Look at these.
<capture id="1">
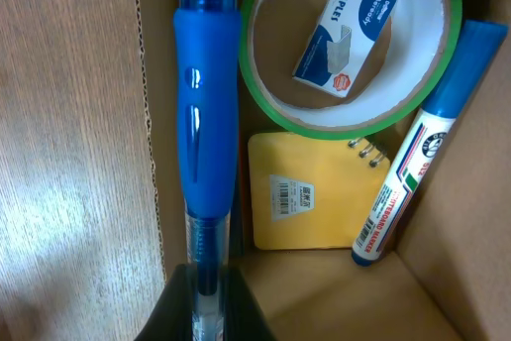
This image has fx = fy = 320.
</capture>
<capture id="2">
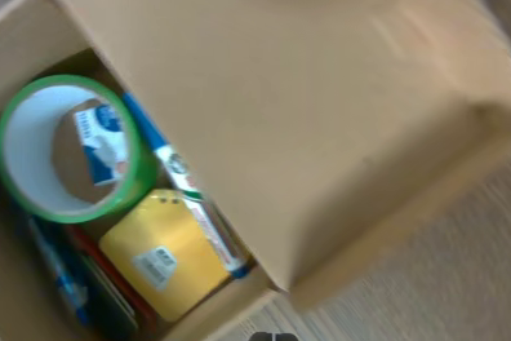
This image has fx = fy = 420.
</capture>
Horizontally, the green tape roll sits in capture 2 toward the left.
